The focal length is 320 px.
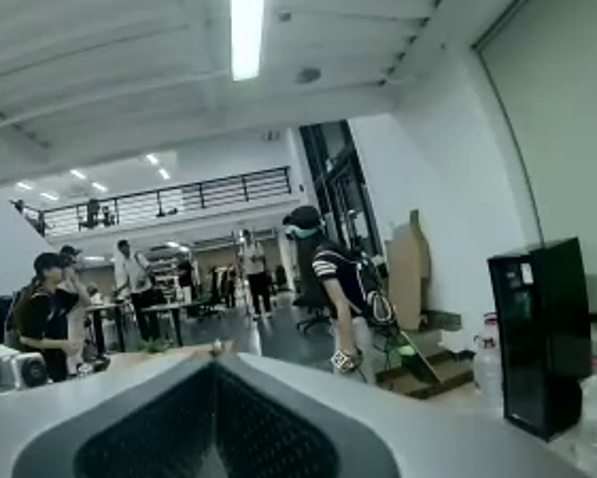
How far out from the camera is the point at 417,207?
3.71m

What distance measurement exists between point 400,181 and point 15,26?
4076 millimetres

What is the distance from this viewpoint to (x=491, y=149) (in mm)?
2446

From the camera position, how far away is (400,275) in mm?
4110

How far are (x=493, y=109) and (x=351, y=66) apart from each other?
138.3 cm

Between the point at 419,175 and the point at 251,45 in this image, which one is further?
the point at 419,175

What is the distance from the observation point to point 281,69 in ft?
8.96

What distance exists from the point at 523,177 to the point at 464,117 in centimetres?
69.9

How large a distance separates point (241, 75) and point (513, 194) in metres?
2.23

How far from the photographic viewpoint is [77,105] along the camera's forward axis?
2.30 m

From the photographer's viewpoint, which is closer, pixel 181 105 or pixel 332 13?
pixel 332 13

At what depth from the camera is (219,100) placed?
297.9 cm

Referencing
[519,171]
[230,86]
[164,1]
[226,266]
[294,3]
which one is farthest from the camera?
[226,266]

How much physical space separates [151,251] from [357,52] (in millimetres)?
4157

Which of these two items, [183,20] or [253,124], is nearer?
[183,20]

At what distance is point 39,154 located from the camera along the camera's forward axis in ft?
8.68

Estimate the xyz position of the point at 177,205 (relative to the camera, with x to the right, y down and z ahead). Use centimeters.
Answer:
(-200.1, -54.9, 506.5)

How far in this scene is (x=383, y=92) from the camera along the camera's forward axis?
3.57 metres

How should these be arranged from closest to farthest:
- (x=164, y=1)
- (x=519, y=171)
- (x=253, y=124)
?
(x=164, y=1)
(x=519, y=171)
(x=253, y=124)

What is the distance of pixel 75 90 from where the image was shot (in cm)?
210.7

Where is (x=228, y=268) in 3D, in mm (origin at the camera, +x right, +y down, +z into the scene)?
(-1151, 511, 5291)

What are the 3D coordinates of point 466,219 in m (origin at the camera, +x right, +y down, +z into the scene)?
(1.557, -0.149, 2.944)

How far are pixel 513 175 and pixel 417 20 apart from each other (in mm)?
1510
